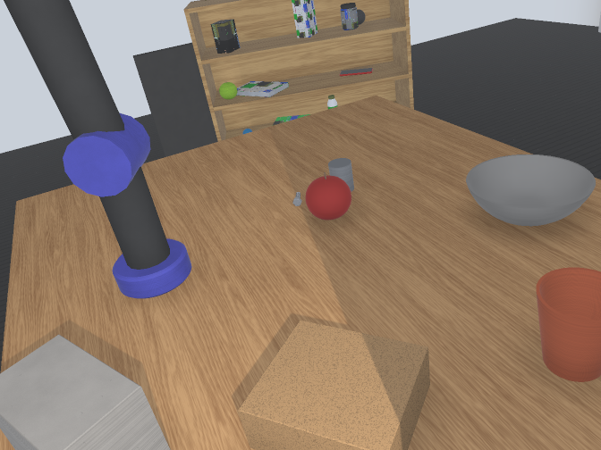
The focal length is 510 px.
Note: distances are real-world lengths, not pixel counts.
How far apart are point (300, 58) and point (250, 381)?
2.142 m

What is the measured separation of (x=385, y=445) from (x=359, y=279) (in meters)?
0.280

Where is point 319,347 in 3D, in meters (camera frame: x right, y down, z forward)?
(0.018, 0.115, 0.475)

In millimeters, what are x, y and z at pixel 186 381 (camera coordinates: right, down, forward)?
(-118, 163, 538)

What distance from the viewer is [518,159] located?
74.8 cm

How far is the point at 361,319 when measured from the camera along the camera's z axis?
0.574m

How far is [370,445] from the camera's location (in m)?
0.378

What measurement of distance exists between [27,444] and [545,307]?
0.428 meters

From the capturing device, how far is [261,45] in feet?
7.317

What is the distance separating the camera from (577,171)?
69.2cm

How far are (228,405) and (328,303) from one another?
0.171m

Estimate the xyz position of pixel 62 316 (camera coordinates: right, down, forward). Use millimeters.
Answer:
(-306, 118, 676)

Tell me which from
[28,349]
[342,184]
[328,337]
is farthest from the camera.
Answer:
[342,184]

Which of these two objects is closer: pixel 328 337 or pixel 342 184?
pixel 328 337

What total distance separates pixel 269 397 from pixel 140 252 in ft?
1.017

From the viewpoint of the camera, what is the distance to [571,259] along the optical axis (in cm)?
60.2

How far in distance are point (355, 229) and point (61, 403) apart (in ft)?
1.467

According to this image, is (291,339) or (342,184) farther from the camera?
(342,184)

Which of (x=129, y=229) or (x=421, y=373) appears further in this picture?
(x=129, y=229)

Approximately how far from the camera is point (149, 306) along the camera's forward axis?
66.2 centimetres

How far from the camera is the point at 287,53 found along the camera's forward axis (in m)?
2.422

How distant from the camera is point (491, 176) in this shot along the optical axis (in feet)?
2.456

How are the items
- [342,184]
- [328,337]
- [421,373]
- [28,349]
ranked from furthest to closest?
[342,184]
[28,349]
[328,337]
[421,373]
